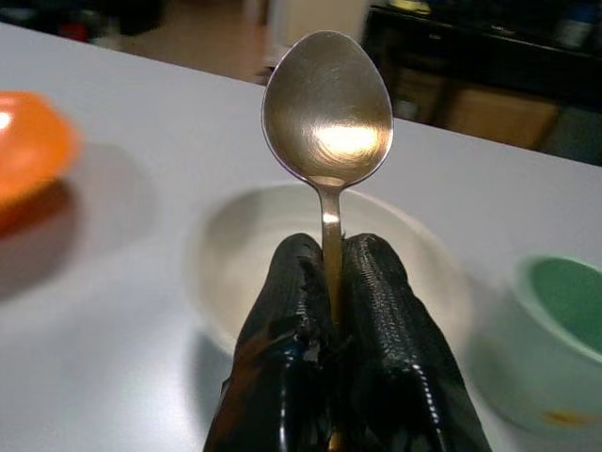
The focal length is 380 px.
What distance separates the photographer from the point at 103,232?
30.3 cm

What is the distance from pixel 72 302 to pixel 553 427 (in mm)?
311

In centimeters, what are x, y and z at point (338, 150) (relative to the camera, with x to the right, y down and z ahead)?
(1.1, -2.3, 12.3)

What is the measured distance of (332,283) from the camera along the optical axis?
8.8 cm

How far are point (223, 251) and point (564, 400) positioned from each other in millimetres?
215

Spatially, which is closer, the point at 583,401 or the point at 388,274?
the point at 388,274

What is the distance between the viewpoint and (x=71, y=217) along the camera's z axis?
31.1cm

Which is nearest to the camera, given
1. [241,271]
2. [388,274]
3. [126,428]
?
[388,274]

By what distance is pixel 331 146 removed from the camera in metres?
0.12

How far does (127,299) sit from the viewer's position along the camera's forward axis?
0.849 ft

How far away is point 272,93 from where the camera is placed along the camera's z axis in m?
0.12

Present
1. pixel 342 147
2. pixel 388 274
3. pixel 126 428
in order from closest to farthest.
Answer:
1. pixel 388 274
2. pixel 342 147
3. pixel 126 428

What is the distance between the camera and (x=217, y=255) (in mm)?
243

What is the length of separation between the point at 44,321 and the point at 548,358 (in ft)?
0.96

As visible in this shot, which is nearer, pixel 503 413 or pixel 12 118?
pixel 503 413

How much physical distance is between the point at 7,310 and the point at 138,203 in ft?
0.42

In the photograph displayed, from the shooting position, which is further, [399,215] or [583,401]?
[399,215]

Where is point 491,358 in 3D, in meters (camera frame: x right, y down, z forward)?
(0.115, 0.083, 0.232)

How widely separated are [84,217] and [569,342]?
0.34 meters

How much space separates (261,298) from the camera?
0.232 feet

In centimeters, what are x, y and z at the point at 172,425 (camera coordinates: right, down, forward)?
(-7.0, 10.9, 20.5)

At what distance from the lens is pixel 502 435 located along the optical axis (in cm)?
23.0

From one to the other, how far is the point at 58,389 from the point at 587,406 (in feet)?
0.95
